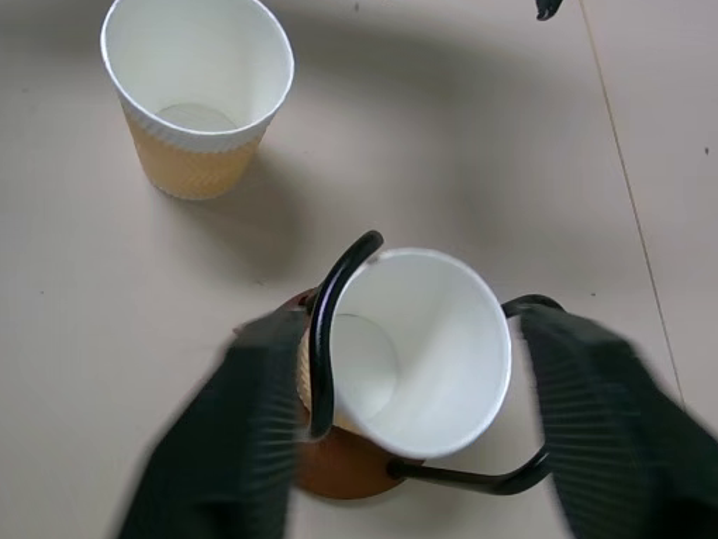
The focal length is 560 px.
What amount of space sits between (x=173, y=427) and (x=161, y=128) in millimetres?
162

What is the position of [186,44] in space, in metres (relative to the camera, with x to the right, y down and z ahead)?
(-0.078, -0.101, 0.247)

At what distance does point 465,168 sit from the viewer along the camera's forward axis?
0.34 metres

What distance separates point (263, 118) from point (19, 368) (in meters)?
0.15

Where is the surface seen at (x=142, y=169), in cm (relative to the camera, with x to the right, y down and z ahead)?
(-10.9, -5.0, 27.9)

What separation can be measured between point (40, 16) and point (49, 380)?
188 millimetres

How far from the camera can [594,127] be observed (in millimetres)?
396

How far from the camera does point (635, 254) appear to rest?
37.6 centimetres

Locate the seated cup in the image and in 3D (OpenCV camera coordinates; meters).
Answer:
[418, 351], at (0.029, 0.040, 0.271)

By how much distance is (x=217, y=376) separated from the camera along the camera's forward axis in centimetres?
7.9

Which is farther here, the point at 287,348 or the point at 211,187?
the point at 211,187

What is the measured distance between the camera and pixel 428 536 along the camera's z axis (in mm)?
274

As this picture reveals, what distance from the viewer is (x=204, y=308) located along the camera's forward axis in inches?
10.69

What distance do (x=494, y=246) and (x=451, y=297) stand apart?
12.4cm

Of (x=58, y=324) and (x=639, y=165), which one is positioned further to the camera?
(x=639, y=165)

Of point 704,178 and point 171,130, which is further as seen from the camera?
point 704,178

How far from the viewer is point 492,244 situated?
1.104ft

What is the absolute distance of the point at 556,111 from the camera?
0.39m
